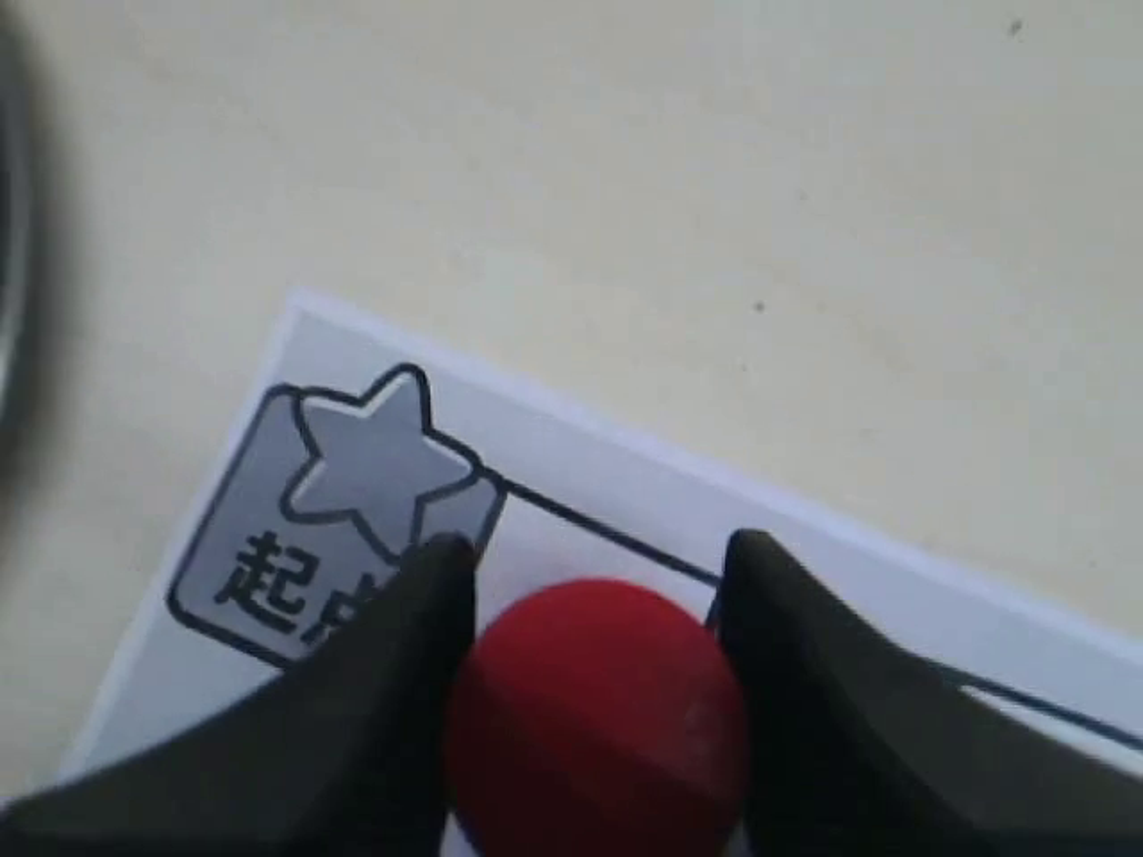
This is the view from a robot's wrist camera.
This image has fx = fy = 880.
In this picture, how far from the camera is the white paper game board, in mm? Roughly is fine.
179 mm
